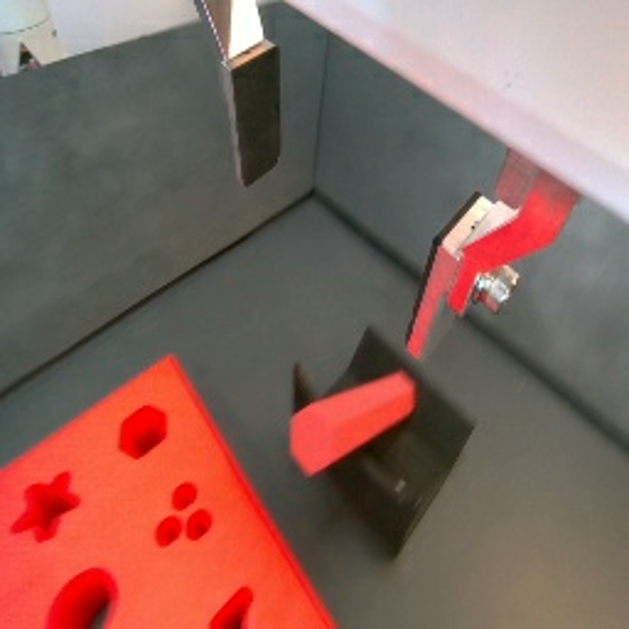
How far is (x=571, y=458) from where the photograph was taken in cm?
35.5

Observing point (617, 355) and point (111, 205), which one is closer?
point (617, 355)

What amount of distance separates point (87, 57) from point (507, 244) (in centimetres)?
47.5

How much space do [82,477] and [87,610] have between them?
0.219 ft

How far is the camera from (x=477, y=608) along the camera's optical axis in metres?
0.29

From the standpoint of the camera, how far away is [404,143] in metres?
0.50

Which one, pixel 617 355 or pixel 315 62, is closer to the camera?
pixel 617 355

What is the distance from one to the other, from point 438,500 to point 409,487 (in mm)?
28

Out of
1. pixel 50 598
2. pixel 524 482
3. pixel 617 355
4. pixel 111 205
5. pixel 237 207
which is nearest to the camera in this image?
pixel 50 598

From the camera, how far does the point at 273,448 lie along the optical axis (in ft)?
1.16

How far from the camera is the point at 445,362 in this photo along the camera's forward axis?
41.2cm

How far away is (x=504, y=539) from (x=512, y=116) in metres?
0.32

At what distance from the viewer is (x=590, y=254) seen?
0.39 metres

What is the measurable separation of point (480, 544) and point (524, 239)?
0.28 metres

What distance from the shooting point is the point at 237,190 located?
1.642ft

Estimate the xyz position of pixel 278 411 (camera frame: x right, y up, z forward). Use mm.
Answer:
(-27, -69, 373)

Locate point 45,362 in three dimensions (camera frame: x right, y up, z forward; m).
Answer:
(-0.265, -0.034, 0.386)

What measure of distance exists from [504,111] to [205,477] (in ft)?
0.88

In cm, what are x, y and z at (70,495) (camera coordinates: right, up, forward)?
(-17.0, -9.6, 27.4)

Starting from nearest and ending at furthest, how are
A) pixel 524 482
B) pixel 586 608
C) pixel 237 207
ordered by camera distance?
pixel 586 608 → pixel 524 482 → pixel 237 207

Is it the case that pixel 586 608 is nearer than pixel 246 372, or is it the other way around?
pixel 586 608

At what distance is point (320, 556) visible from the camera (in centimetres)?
30.3

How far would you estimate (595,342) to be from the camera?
14.92 inches
